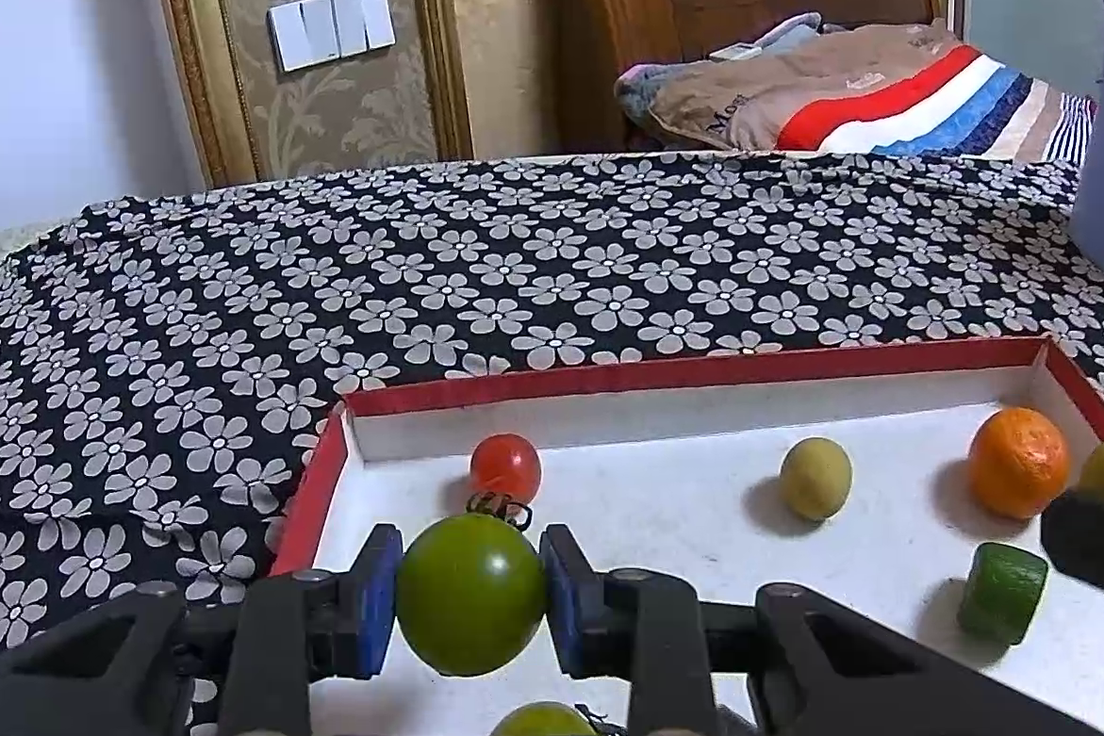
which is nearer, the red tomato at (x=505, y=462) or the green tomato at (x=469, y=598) The green tomato
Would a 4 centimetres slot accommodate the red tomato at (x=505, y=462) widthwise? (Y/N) Y
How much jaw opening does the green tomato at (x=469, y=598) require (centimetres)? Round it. 3 centimetres
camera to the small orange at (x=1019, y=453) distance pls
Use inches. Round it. 8 inches
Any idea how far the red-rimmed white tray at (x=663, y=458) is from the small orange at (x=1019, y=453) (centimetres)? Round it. 14 centimetres
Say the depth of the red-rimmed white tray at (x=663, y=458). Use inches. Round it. 10 inches
